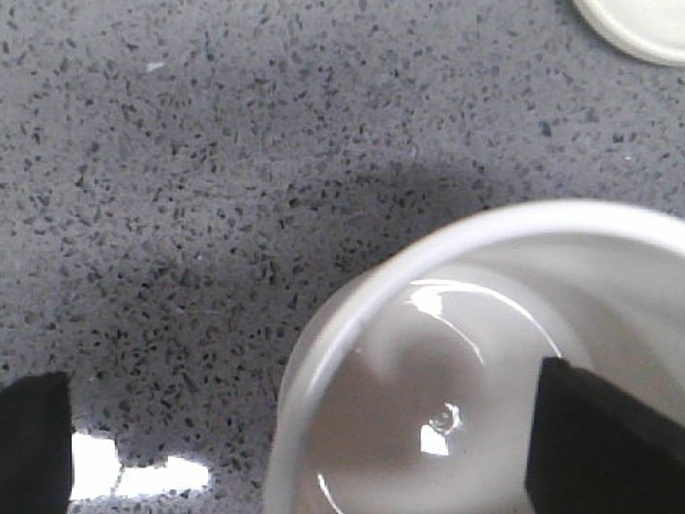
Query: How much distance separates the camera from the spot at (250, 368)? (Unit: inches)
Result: 7.3 in.
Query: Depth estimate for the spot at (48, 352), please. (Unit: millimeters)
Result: 178 mm.
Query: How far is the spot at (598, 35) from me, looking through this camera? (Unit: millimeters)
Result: 201 mm.
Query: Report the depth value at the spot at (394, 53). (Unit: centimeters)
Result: 19.4 cm.
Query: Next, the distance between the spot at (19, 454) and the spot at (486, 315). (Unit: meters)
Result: 0.131 m.
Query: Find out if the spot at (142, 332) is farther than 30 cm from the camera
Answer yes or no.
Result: No.
